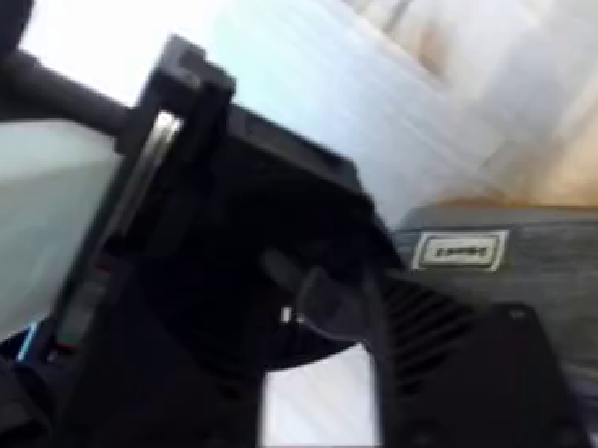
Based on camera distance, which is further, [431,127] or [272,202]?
[431,127]

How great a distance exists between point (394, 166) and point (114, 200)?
17.2cm

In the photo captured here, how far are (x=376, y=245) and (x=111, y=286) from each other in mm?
89

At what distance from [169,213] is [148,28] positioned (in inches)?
9.85

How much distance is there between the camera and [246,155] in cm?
17.3

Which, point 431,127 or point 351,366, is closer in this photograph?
point 431,127

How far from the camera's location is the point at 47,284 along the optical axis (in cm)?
16.7

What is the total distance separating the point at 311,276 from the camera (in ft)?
0.633

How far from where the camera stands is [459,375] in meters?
0.129

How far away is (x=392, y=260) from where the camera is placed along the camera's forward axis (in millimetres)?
218

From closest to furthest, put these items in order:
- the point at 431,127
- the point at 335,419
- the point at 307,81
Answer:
the point at 431,127
the point at 307,81
the point at 335,419

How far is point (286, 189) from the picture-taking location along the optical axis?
18.1 cm

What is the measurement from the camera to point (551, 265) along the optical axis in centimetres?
22.3

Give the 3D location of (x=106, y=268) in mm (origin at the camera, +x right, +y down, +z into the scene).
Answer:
(-56, 13, 176)

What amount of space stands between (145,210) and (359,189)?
0.068m

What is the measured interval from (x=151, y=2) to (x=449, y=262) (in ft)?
0.846

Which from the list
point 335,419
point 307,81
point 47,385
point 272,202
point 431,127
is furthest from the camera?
point 47,385

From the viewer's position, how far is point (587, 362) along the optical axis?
0.200 meters

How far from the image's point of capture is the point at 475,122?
0.276 metres

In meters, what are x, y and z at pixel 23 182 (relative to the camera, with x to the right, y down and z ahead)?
(-0.060, -0.009, 0.132)

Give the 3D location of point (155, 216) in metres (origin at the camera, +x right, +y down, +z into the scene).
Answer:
(-0.041, -0.002, 0.172)

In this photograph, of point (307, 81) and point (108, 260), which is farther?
point (307, 81)

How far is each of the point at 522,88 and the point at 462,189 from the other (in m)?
0.053
